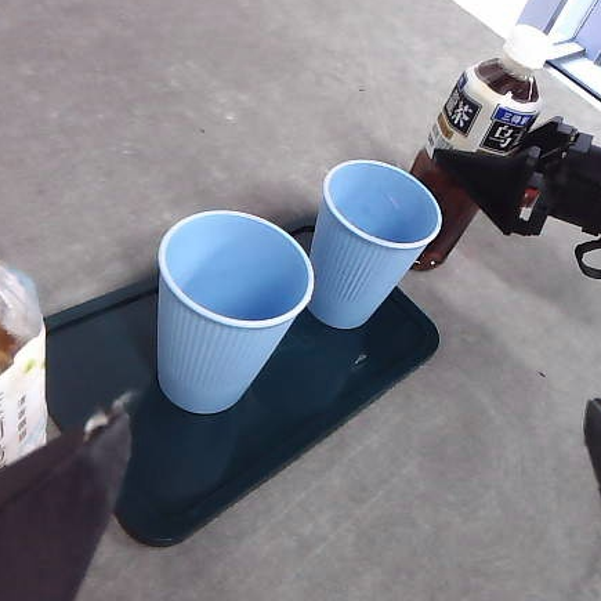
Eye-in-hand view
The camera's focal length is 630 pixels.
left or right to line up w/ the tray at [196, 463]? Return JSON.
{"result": "left"}

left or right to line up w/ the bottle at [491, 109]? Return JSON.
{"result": "right"}

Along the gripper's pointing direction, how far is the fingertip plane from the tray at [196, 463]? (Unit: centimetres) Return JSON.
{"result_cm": 20.1}

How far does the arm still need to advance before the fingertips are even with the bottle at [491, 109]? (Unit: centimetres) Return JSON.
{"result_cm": 34.4}

